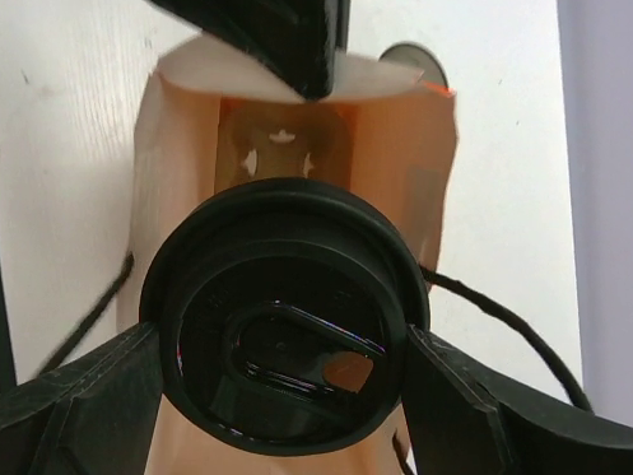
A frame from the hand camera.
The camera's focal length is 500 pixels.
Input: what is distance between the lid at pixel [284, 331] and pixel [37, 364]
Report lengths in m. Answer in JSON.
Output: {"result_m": 0.339}
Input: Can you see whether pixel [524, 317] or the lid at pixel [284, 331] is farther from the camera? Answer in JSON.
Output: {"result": "pixel [524, 317]"}
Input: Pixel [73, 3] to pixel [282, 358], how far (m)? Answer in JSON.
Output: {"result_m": 0.394}
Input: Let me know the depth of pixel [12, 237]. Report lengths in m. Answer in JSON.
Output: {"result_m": 0.380}
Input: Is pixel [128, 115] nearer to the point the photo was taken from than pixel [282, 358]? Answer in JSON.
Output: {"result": false}
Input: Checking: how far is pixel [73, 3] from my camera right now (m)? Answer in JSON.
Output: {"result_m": 0.401}
